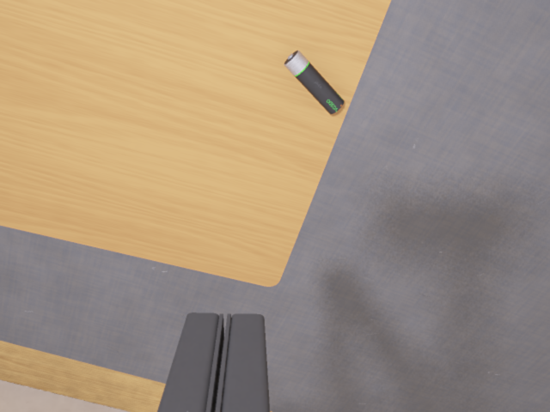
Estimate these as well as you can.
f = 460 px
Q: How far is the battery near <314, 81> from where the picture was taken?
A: 323 millimetres
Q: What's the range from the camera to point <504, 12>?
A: 312 millimetres
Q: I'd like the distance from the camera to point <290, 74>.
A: 334 millimetres
